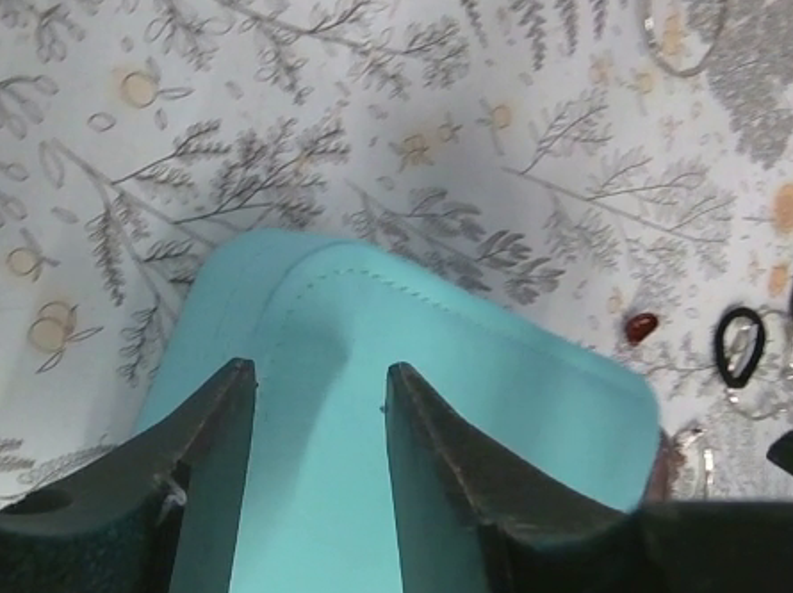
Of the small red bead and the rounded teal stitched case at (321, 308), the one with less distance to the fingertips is the rounded teal stitched case.
